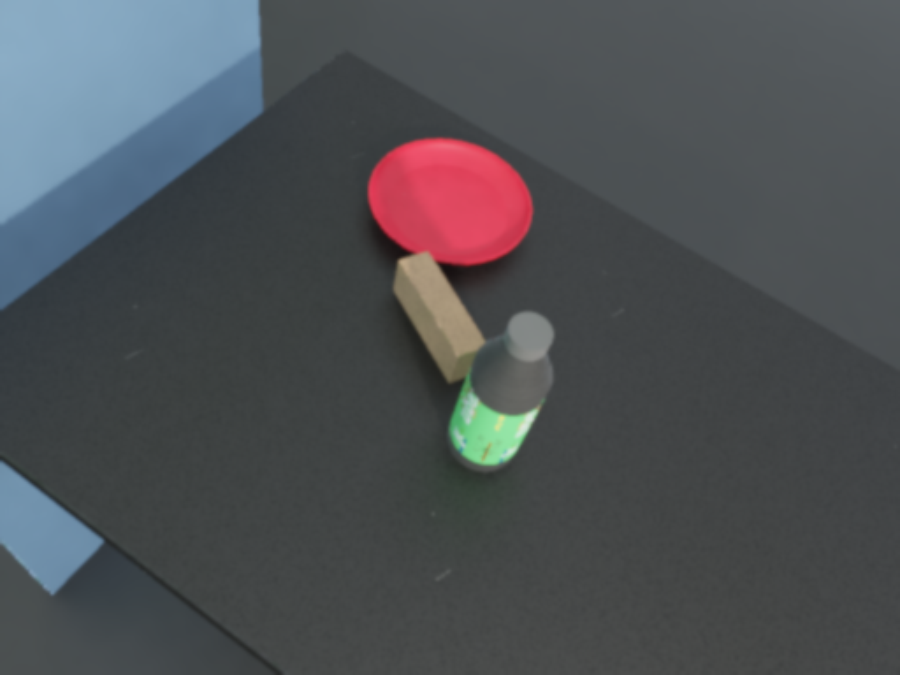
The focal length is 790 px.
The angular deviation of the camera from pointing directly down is 34°.
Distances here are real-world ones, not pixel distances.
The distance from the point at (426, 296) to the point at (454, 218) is 134 mm.
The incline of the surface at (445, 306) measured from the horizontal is 0°.
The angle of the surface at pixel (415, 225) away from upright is 90°.
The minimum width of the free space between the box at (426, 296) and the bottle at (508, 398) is 28 mm.
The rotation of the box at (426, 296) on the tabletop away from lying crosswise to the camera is 61°.
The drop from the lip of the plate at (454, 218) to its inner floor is 15 mm.
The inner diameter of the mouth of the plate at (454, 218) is 154 mm.
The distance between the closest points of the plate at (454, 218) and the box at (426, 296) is 13 mm.
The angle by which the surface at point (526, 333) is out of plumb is 90°.
